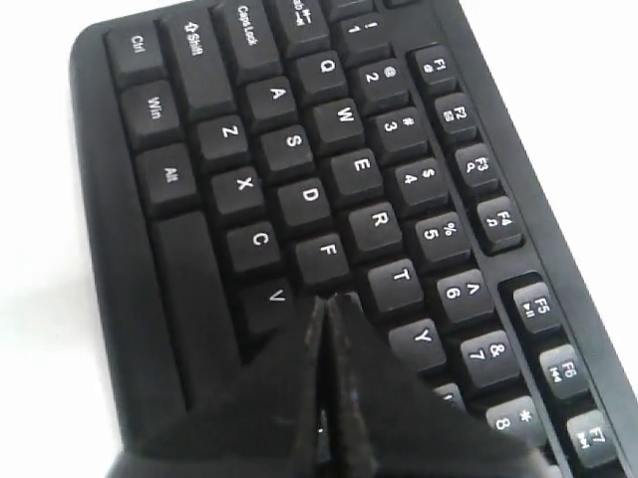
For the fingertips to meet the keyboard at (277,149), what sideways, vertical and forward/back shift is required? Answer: 1.4 cm to the left, 3.9 cm up, 5.8 cm forward
